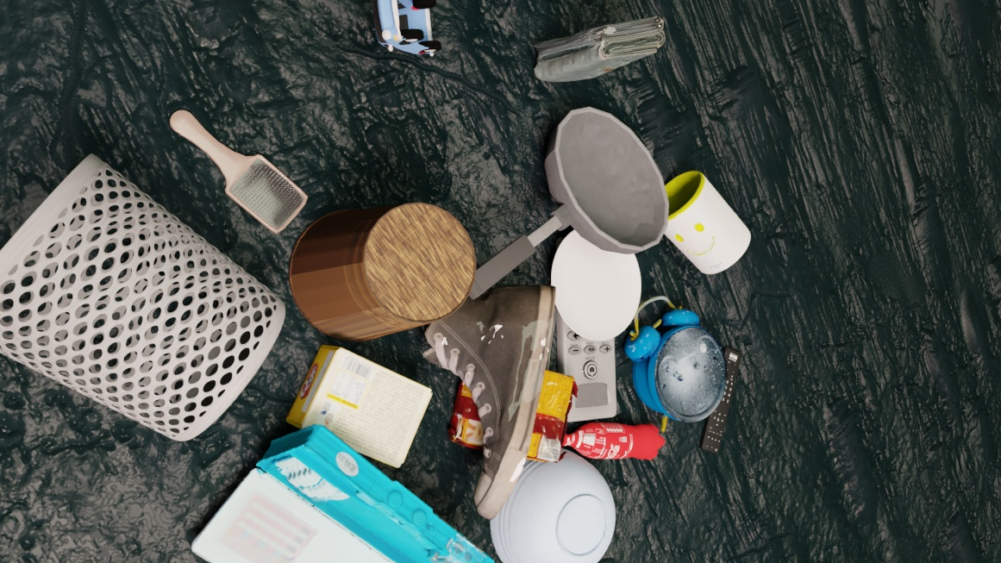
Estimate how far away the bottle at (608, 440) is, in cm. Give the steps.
Edges: (564, 440), (665, 441)
Actual size across the line of sight ≈ 11.8 cm
Apparent size = √((665 - 564)² + (441 - 440)²) = 101 px
Focal length ≈ 790 px
Distance = focal length × actual size / apparent size = 790 × 11.8 / 101 = 92.3 cm
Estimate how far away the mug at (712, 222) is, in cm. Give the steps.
Edges: (667, 182), (734, 264)
Actual size across the line of sight ≈ 13.2 cm
Apparent size = √((734 - 667)² + (264 - 182)²) = 106 px
Distance = focal length × actual size / apparent size = 790 × 13.2 / 106 = 98.4 cm
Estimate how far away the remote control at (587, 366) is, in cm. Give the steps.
Edges: (565, 323), (569, 422)
Actual size across the line of sight ≈ 11.6 cm
Apparent size = √((569 - 565)² + (422 - 323)²) = 99 px
Distance = focal length × actual size / apparent size = 790 × 11.6 / 99 = 92.6 cm
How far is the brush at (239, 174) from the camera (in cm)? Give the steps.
Edges: (171, 114), (295, 217)
Actual size across the line of sight ≈ 14.8 cm
Apparent size = √((295 - 171)² + (217 - 114)²) = 161 px
Distance = focal length × actual size / apparent size = 790 × 14.8 / 161 = 72.6 cm
